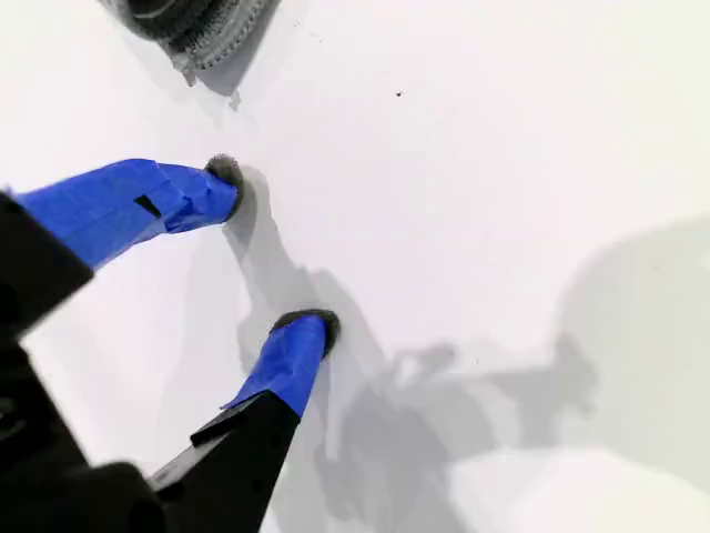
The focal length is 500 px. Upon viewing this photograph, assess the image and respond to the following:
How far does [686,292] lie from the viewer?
0.326 ft

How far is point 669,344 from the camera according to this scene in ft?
0.338

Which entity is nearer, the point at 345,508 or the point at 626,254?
the point at 626,254

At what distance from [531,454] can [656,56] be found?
0.091 m

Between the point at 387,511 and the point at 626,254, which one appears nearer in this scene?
the point at 626,254

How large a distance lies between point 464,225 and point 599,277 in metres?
0.031

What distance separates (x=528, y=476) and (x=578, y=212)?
0.216 ft

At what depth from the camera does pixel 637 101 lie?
0.098 metres

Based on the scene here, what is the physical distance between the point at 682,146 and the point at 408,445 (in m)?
0.097

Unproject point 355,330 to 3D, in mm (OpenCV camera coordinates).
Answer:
(-1, 18, 139)

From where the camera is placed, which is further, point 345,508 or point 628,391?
point 345,508

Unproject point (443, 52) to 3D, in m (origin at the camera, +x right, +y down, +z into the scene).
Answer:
(0.019, -0.049, 0.115)

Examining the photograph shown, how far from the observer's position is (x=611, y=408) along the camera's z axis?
11.1 cm

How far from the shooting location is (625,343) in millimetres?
107

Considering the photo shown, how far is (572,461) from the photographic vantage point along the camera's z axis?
11.8cm

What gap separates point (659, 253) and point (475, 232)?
0.037 m

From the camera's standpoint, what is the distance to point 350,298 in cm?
13.7

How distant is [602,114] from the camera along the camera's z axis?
3.99 inches

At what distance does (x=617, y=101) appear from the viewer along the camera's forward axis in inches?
3.92

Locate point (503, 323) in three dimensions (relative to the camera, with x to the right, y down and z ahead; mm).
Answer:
(34, 14, 119)

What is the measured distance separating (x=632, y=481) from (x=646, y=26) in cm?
9.5
